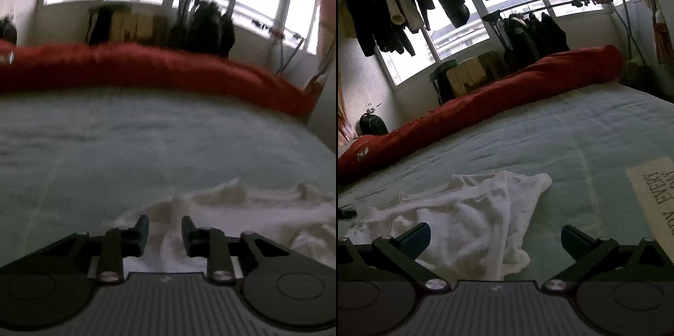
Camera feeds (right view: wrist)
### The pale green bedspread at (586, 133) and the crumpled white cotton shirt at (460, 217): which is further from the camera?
The pale green bedspread is deeper.

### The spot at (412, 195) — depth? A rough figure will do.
41cm, roughly.

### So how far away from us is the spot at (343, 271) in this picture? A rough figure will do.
I'd say 5cm.

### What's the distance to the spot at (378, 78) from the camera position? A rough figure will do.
Approximately 253cm.

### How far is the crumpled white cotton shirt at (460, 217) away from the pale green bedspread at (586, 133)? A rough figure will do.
It's about 27cm.

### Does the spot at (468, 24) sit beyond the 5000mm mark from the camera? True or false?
false

